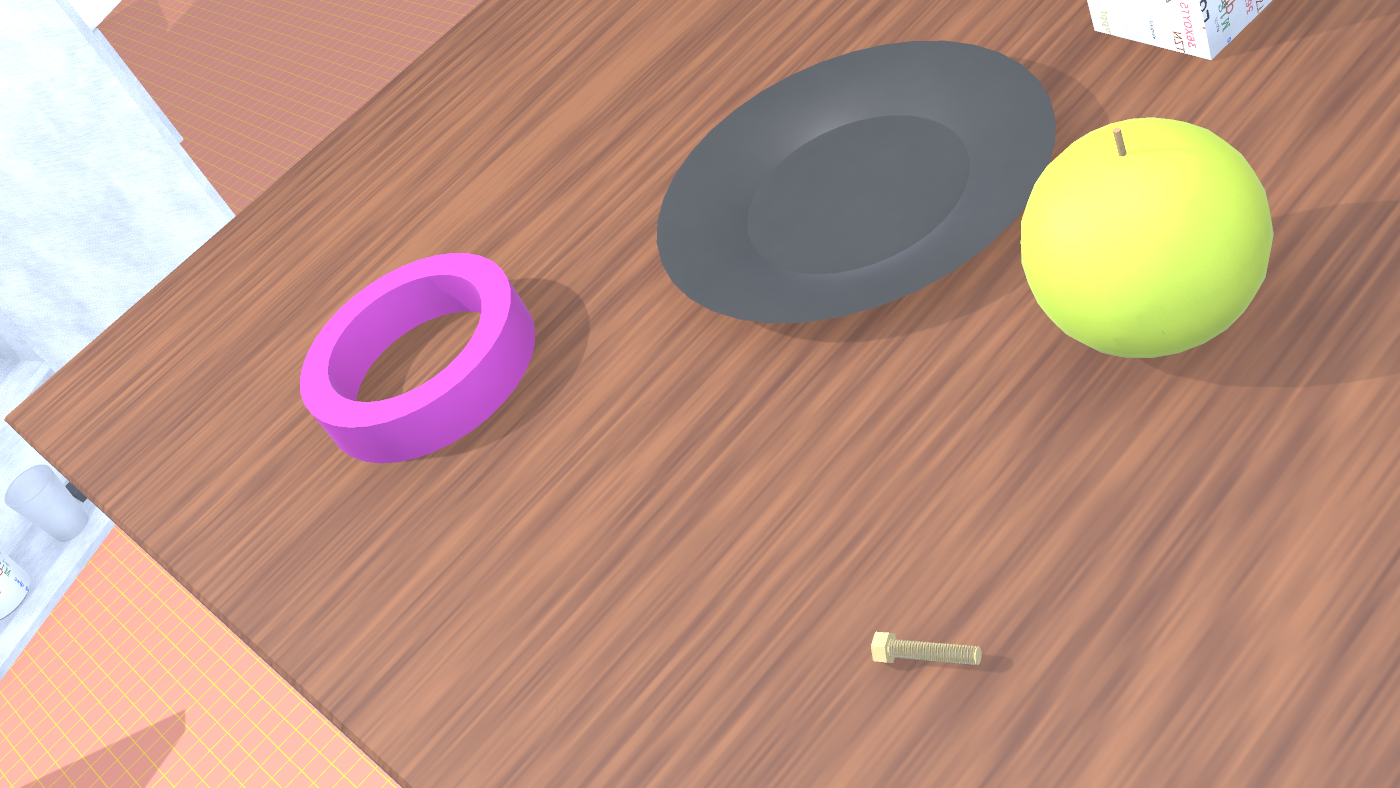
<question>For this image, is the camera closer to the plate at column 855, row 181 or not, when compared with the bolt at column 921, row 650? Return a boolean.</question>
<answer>False</answer>
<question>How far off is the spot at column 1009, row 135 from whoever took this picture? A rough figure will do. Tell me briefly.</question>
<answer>63 centimetres, roughly.</answer>
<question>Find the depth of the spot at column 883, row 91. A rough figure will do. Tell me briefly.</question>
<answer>69 centimetres, roughly.</answer>
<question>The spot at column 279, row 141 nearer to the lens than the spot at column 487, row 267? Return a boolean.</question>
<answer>False</answer>
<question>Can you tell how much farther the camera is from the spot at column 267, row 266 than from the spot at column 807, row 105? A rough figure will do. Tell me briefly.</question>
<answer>It's 11 centimetres farther away.</answer>
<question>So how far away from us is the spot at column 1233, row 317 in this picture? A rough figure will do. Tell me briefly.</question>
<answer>Around 50 centimetres.</answer>
